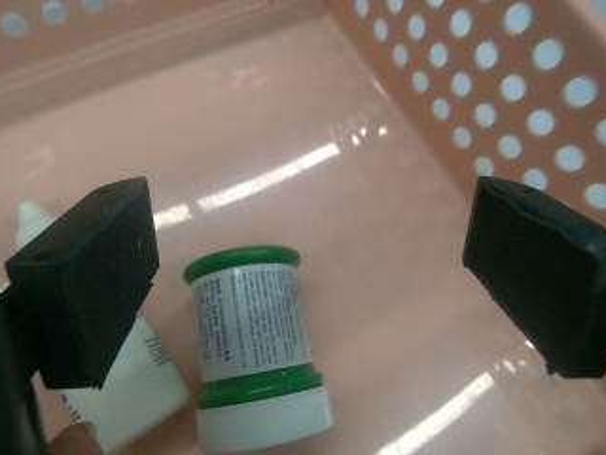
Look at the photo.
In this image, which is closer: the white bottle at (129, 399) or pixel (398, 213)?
white bottle at (129, 399)

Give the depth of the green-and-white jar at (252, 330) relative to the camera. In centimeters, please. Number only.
11.3

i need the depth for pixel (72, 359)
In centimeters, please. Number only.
6.8

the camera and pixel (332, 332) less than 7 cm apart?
nope

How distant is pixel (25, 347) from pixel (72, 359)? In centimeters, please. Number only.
0.8

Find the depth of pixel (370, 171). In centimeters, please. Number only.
18.0

